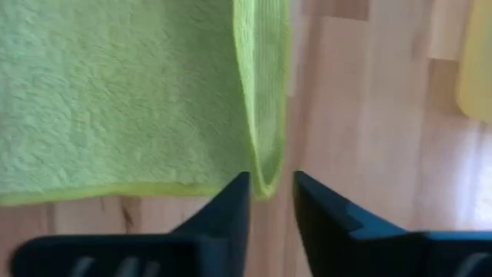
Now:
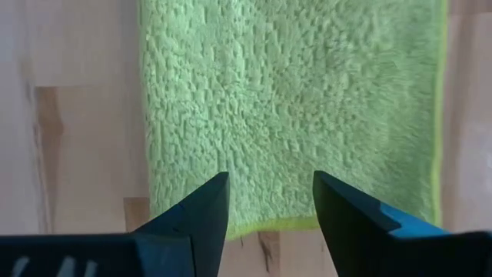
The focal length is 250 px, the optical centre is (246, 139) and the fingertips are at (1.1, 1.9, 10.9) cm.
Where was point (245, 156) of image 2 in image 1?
[103, 119]
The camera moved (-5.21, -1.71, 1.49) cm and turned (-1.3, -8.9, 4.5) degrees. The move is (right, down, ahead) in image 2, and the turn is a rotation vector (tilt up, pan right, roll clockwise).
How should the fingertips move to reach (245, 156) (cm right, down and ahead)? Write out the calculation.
Match in image 1: (103, 119)
Lens distortion: small
With the camera's turn undone = (103, 119) rotated by (1.3, 8.9, -4.5) degrees = (149, 124)
Disparity in x = 149 - 245 = -96 px
Pixels from centre = 149 - 246 = -97 px
Depth = (focal length * move right - pixels from centre * move ahead) / disparity = (250 * (-5.21) - (-97) * 1.49) / (-96) = (-1302.5 - (-144.53)) / (-96) = -1157.97 / (-96) = 12.1 cm
Right of the camera = (x - centre x) * depth / focal length = (245 - 246) * 12.1 / 250 = 0.0 cm
Down from the camera = (y - centre y) * depth / focal length = (156 - 139) * 12.1 / 250 = 0.8 cm
From the fingertips = (right, down, depth) - fingertips = (0.0, 0.8, 12.1) - (1.1, 1.9, 10.9) = (-1.1, -1.1, 1.2) cm
If I closed now, would that point be between the fingertips? maybe
